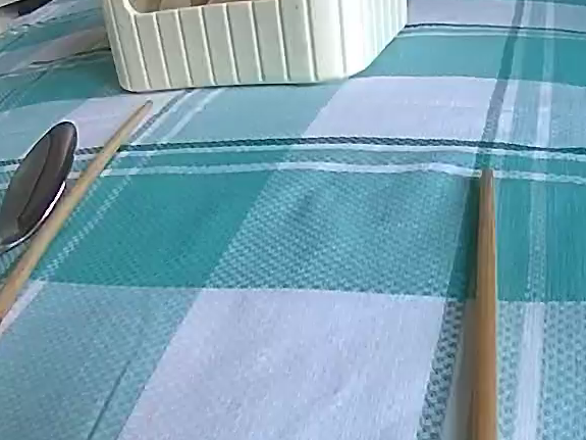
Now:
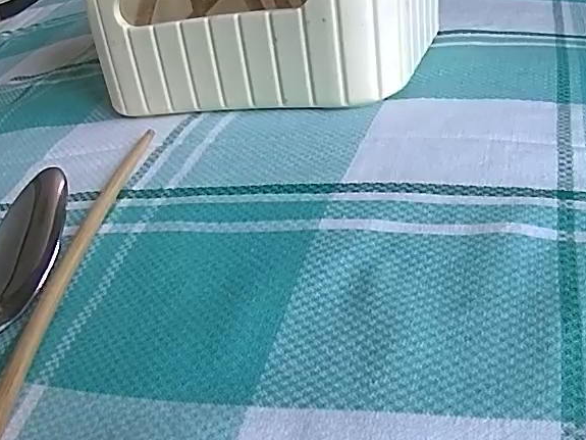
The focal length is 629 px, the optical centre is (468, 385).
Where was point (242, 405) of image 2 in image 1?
[197, 287]
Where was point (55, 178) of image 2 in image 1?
[67, 129]
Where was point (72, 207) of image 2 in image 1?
[79, 158]
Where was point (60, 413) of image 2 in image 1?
[55, 299]
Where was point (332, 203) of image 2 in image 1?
[291, 151]
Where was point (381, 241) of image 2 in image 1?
[325, 177]
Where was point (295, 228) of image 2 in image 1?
[258, 169]
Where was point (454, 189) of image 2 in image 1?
[392, 140]
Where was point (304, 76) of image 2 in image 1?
[280, 56]
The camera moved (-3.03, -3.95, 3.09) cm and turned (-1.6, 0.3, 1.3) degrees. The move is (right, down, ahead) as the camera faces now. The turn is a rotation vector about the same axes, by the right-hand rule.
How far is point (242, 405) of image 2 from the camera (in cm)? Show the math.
Match in image 1: (197, 287)
Lens distortion: too large to triangulate
Depth ≈ 15.2 cm
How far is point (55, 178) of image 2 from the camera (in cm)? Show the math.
Match in image 1: (67, 129)
Lens distortion: too large to triangulate
Depth ≈ 18.4 cm
